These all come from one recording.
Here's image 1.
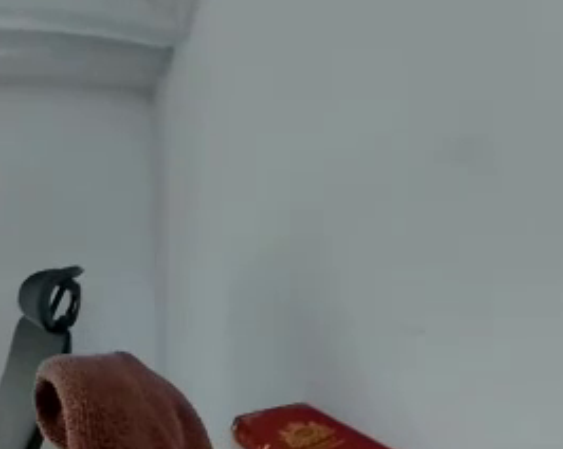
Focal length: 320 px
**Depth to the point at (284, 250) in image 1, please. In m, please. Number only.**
0.751

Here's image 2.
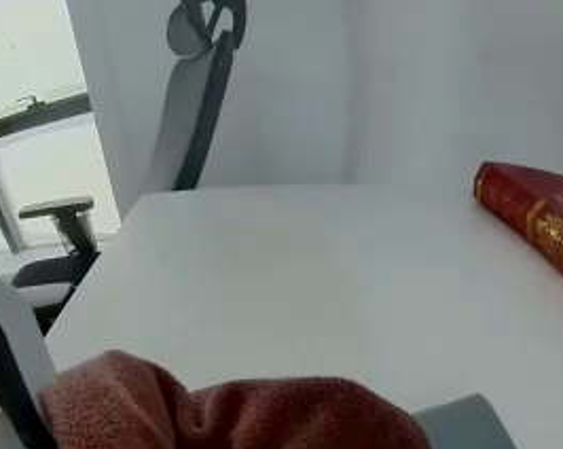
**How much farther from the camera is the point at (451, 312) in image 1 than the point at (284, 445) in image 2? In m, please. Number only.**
0.357

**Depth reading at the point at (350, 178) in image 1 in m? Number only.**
0.630

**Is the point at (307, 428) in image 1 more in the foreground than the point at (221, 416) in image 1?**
yes

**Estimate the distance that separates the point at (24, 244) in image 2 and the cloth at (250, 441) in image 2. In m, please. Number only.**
2.489

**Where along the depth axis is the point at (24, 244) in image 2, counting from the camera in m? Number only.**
1.821

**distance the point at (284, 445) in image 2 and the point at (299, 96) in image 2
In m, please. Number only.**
1.424

